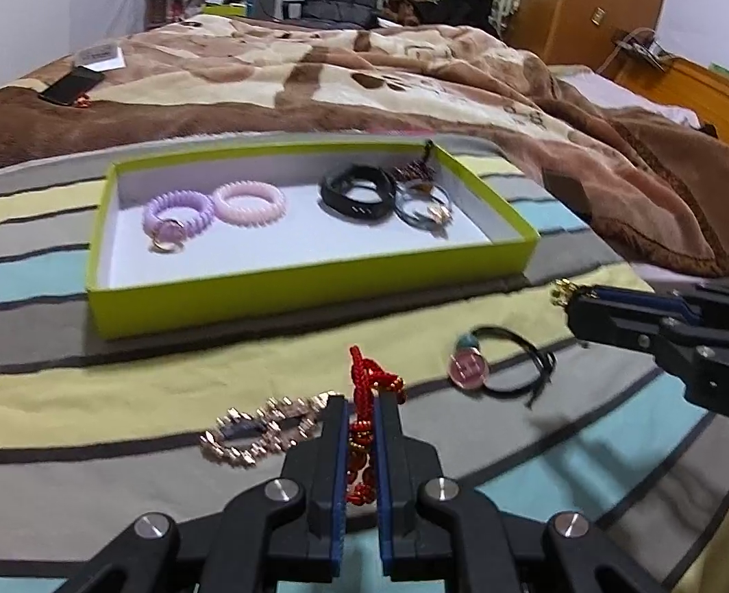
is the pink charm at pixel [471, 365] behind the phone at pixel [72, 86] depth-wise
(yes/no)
No.
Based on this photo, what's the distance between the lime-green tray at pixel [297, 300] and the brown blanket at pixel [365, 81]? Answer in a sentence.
That's roughly 75.4 cm.
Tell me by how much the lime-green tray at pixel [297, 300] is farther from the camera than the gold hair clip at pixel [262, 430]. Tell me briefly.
About 5.0 cm further away.
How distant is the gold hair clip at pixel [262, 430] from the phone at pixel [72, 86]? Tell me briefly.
approx 83.3 cm
